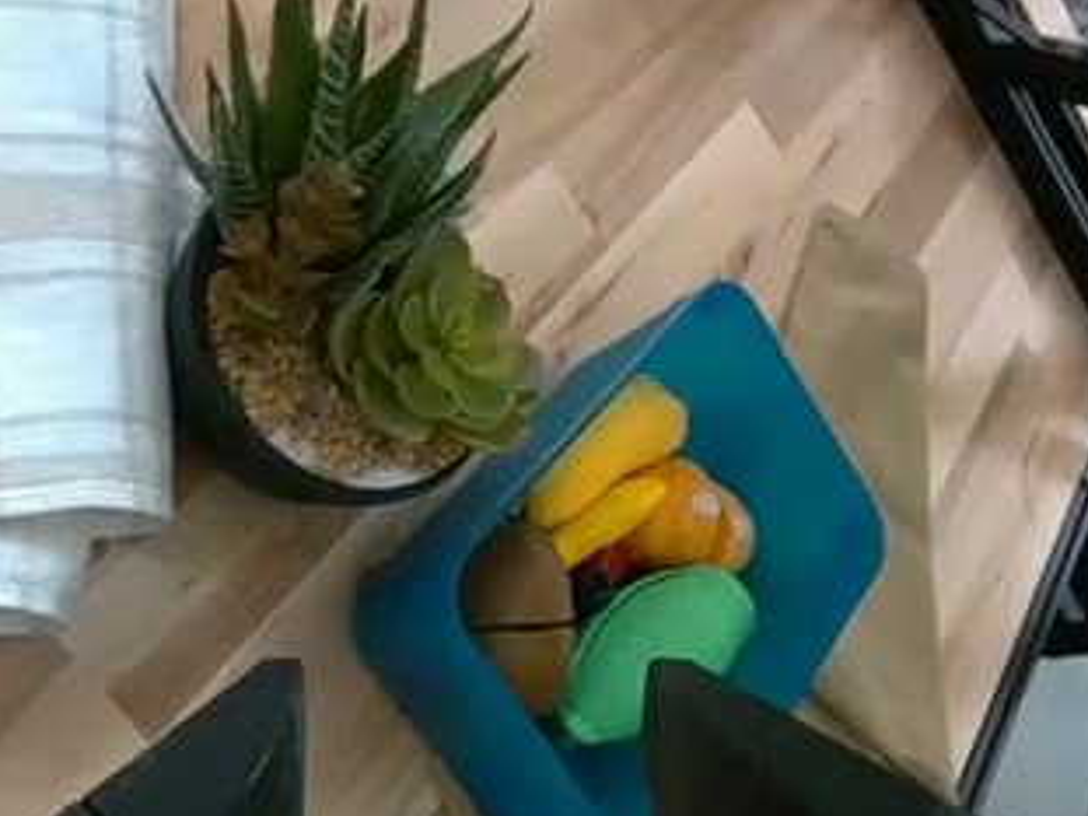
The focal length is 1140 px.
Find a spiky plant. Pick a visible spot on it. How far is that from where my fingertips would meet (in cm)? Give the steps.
Where the fingertips would meet: at (497, 720), depth ≈ 11.0 cm
Spiky plant: at (334, 180), depth ≈ 26.3 cm
Forward = object depth − fingertip depth = 26.3 − 11.0 = 15.3 cm
Right of the fingertips ≈ -2.4 cm
Down from the fingertips ≈ -9.8 cm
Straight-line distance = √(forward² + right² + down²) = √(15.3² + (-2.4)² + (-9.8)²) = 18.3 cm
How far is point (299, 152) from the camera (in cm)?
28.6
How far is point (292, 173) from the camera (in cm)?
28.8
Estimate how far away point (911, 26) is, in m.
0.653
